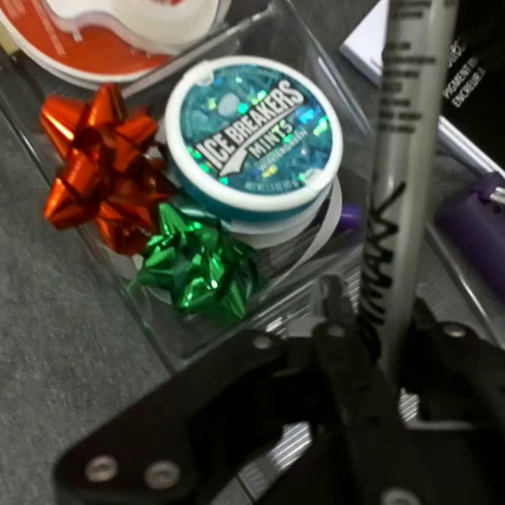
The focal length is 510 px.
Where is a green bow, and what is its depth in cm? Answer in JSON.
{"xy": [199, 262], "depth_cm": 21.5}
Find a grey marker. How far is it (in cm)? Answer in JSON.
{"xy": [409, 176], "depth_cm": 12.0}
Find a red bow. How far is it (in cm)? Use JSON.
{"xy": [105, 171], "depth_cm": 19.8}
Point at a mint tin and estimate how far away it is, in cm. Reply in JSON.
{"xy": [255, 137], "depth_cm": 22.2}
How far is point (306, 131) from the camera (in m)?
0.228
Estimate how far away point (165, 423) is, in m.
0.093
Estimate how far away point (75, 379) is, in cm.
25.8
